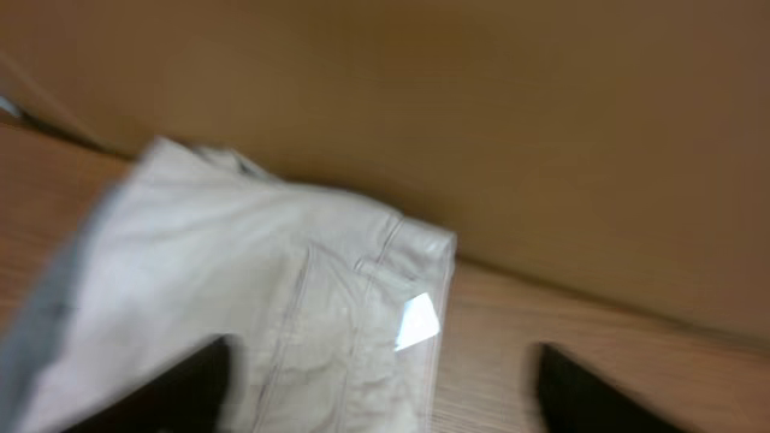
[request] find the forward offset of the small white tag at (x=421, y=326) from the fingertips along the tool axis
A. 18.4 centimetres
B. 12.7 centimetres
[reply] A
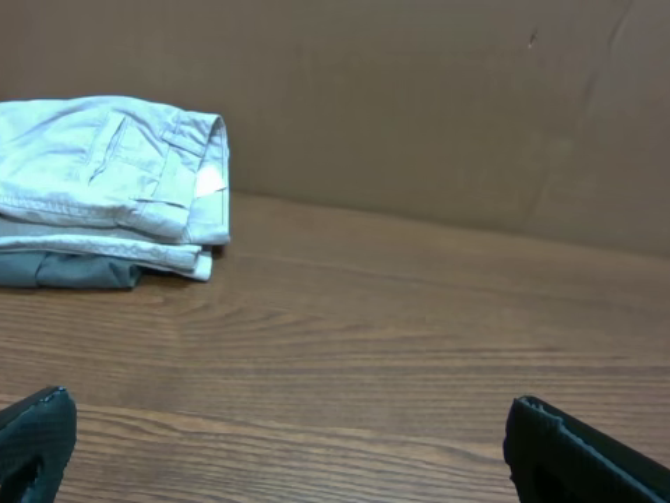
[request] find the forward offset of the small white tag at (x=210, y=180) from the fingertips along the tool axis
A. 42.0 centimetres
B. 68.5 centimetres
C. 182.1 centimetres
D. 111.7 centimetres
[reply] A
